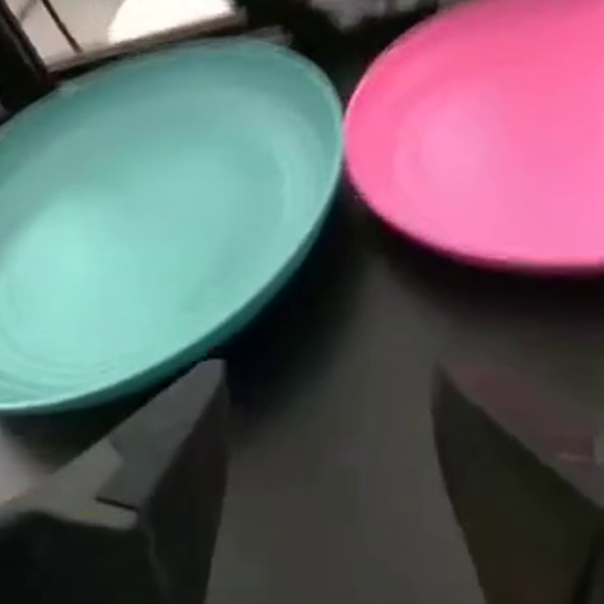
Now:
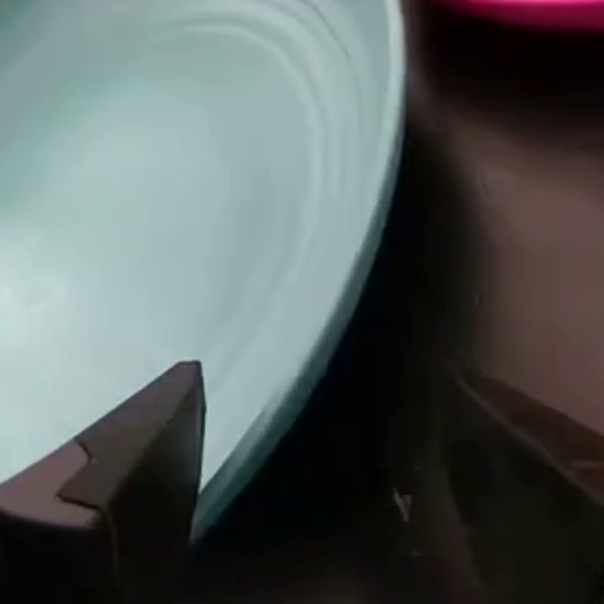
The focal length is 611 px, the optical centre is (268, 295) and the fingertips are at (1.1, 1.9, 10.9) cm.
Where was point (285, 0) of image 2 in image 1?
[304, 139]
